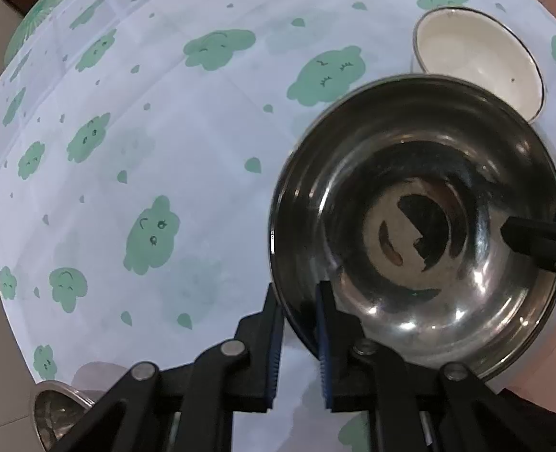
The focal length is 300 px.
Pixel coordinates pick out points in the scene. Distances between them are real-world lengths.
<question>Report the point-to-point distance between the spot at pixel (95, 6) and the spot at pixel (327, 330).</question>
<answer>Somewhere around 51 cm.</answer>
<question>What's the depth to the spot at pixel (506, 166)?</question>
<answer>Approximately 10 cm.</answer>
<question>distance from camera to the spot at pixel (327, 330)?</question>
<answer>Depth: 9 cm.</answer>
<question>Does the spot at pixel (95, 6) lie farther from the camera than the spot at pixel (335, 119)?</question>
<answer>yes</answer>
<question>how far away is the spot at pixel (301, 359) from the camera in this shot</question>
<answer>Looks like 19 cm.</answer>
